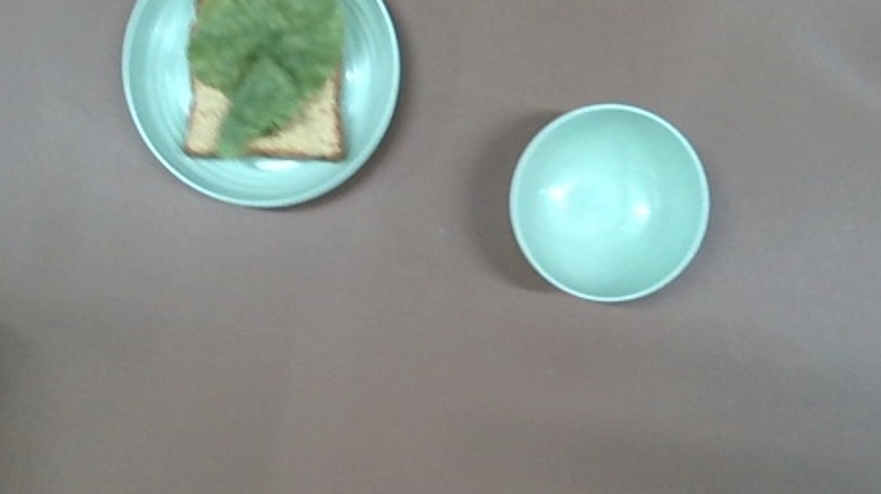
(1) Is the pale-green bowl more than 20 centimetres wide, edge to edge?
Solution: no
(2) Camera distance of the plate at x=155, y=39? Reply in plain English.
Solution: About 54.7 centimetres.
